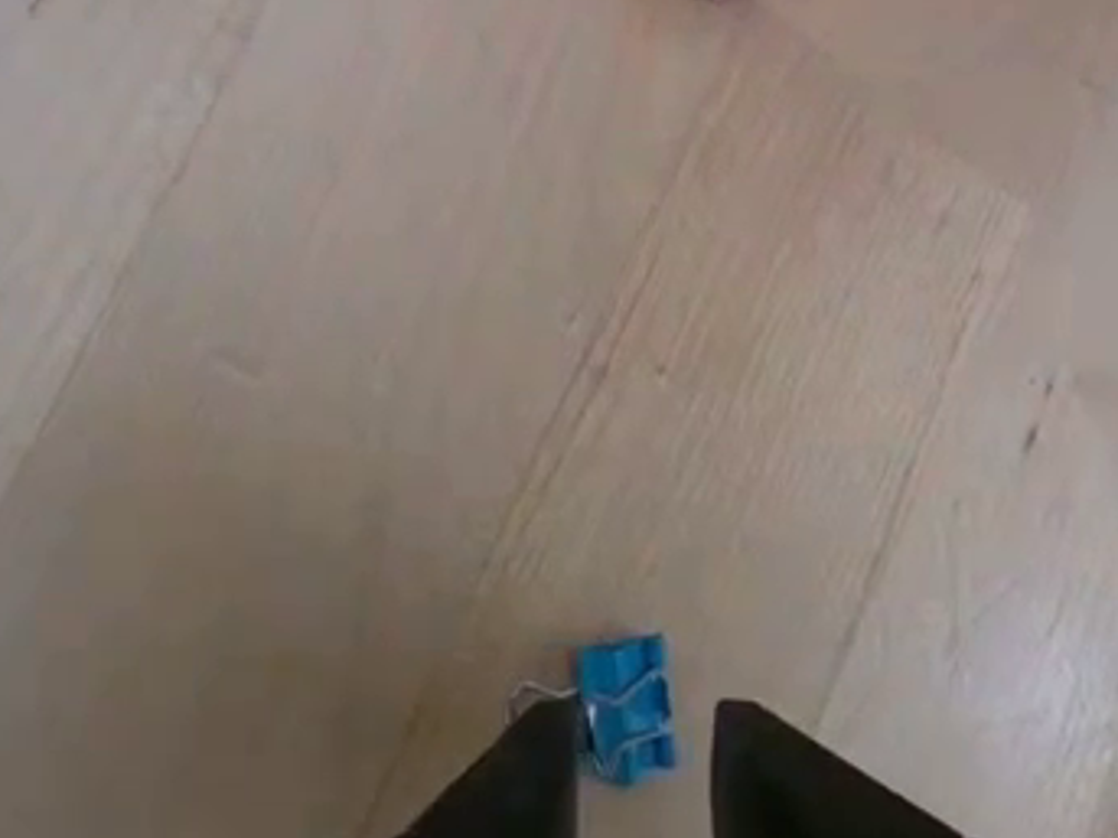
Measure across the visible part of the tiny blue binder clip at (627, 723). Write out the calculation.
True span ≈ 1.6 cm
Edge pixels: (617, 641), (635, 780)
Span in pixels = √((635 − 617)² + (780 − 641)²) = 140 px
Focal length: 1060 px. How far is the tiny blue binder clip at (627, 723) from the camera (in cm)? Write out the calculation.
Distance = focal length × true span ÷ span in pixels = 1060 × 1.6 ÷ 140 = 12.1 cm
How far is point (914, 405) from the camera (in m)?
0.14
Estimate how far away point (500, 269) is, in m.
0.12
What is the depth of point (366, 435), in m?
0.11
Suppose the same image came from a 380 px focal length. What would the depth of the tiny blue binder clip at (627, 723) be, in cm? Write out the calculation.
Distance = focal length × true span ÷ span in pixels = 380 × 1.6 ÷ 140 = 4.3 cm
